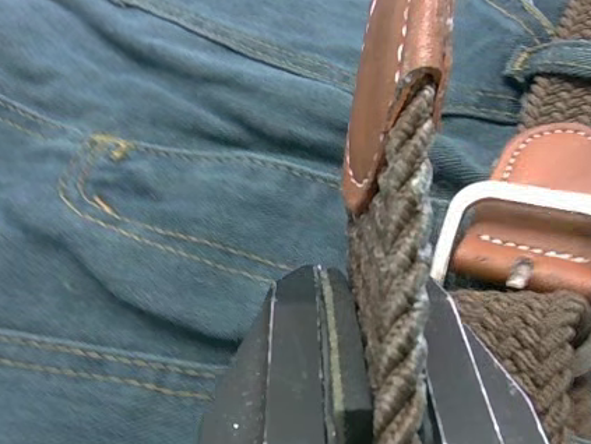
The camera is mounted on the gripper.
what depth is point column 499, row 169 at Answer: About 15.7 cm.
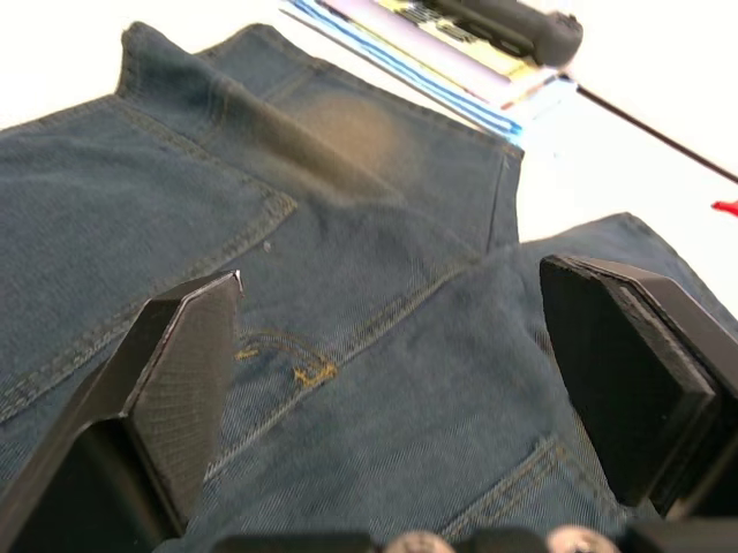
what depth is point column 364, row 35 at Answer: About 47.2 cm.
